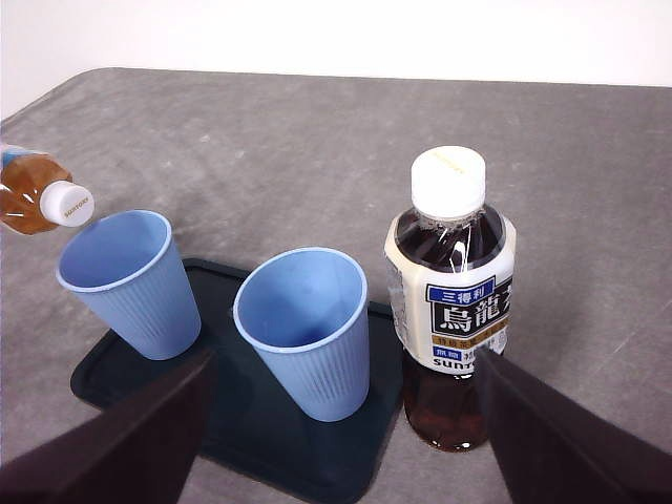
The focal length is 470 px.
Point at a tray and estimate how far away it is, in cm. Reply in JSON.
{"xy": [259, 435], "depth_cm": 33.9}
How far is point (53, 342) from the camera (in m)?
0.43
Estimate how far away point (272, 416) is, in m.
0.35
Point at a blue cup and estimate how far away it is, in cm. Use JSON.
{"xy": [122, 267], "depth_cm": 38.7}
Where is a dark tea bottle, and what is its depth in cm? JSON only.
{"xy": [448, 246], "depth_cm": 20.4}
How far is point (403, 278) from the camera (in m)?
0.22
